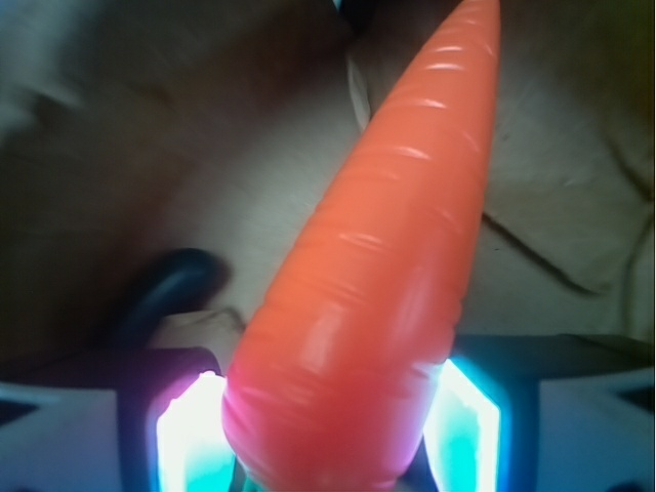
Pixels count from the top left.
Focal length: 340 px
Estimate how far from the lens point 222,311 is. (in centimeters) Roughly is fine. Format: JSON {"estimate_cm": 15}
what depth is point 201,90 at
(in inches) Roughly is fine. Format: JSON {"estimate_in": 5}
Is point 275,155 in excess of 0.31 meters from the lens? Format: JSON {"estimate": false}
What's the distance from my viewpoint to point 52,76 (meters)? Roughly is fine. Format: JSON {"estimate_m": 0.07}
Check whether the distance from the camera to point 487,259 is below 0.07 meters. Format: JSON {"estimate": false}
